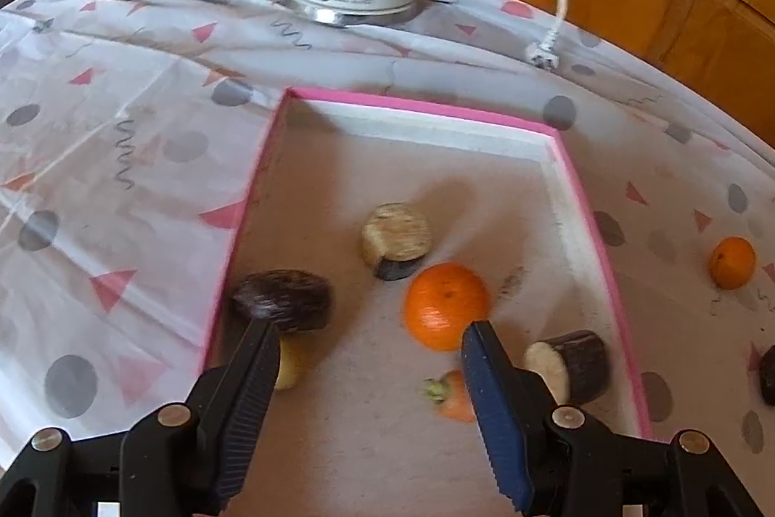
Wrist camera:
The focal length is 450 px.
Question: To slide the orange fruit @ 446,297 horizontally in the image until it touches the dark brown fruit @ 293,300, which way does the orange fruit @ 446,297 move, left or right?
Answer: left

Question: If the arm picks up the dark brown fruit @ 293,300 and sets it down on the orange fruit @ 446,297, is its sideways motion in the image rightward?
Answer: yes

